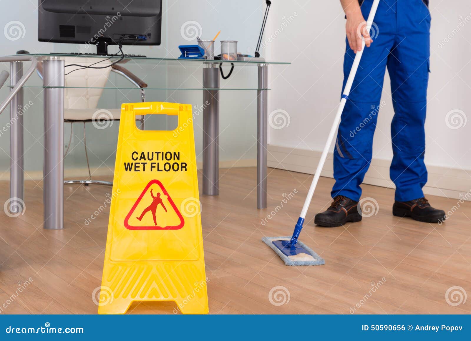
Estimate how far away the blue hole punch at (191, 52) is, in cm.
267.0
